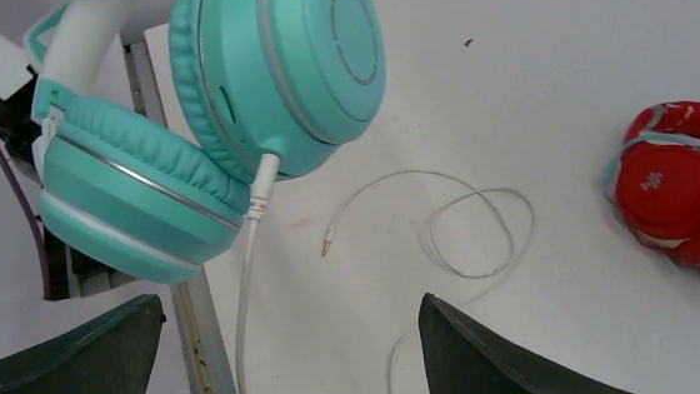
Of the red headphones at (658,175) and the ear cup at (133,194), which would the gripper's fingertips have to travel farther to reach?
the red headphones
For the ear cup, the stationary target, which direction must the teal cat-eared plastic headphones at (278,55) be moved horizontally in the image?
left
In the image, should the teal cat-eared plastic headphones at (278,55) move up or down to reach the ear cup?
down
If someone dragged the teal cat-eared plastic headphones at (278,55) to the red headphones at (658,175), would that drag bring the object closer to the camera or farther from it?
farther
